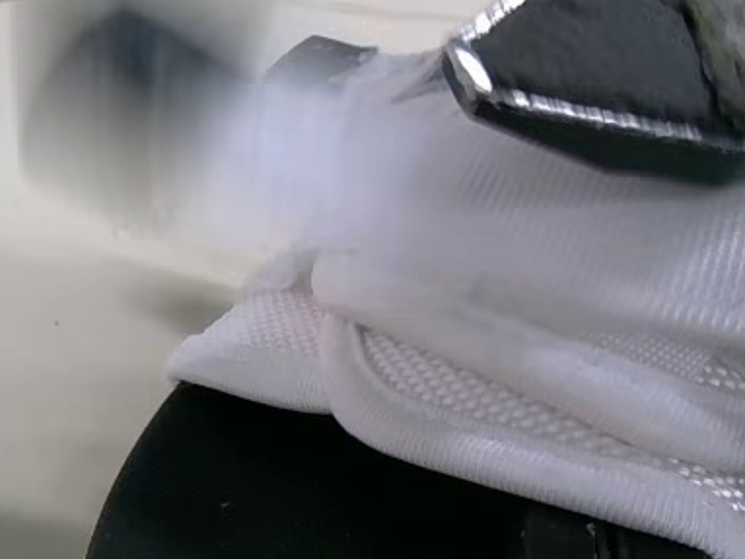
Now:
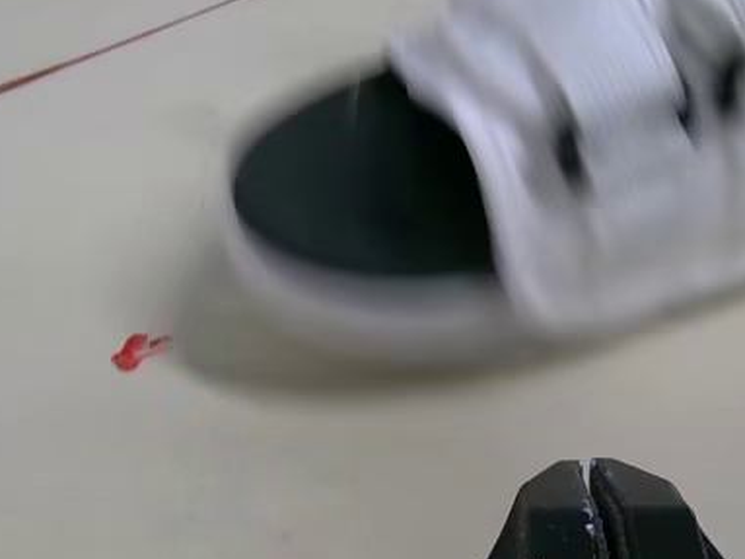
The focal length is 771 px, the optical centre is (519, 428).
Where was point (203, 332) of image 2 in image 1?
out of view
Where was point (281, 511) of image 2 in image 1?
out of view
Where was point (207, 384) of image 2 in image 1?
out of view
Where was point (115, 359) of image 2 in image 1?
out of view
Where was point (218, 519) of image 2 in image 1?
out of view
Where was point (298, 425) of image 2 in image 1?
out of view
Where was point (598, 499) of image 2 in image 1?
on the gripper
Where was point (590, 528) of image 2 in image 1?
on the gripper
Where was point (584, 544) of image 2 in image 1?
on the gripper
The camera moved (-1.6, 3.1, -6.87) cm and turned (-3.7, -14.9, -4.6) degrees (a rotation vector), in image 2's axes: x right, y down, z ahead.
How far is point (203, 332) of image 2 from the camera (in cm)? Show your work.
Match in image 1: out of view, so can't triangulate
Estimated depth ≈ 18.6 cm
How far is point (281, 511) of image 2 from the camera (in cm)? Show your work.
Match in image 1: out of view, so can't triangulate
Estimated depth ≈ 15.1 cm
